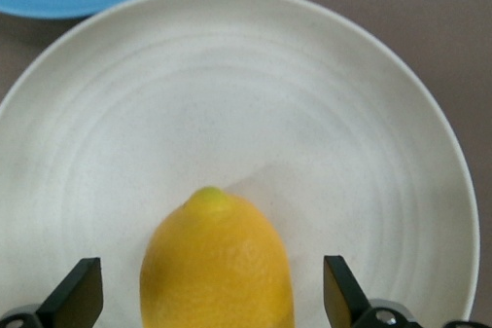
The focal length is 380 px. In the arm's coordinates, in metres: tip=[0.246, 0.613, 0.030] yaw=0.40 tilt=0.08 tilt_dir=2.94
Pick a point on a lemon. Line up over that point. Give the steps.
Lemon: pixel (217, 299)
Spot straight below the gripper: (213, 263)
Gap right in the picture ≈ 0.005 m
Gap up in the picture ≈ -0.001 m
Picture right, in the arm's axes = (cos(yaw), sin(yaw)) = (cos(0.40), sin(0.40)) = (0.921, 0.389)
Picture up, in the arm's axes = (-sin(yaw), cos(yaw)) = (-0.389, 0.921)
Move = gap right × picture right + gap up × picture up = 0.005 × (0.921, 0.389) + (-0.001) × (-0.389, 0.921) = (0.005, 0.001) m
New position = tip + move = (0.246, 0.613) + (0.005, 0.001) = (0.251, 0.614) m
Distance to move = √(0.005² + 0.001²) = 0.005 m
Already lined up (within 0.02 m)? 0.005 < 0.02, so yes
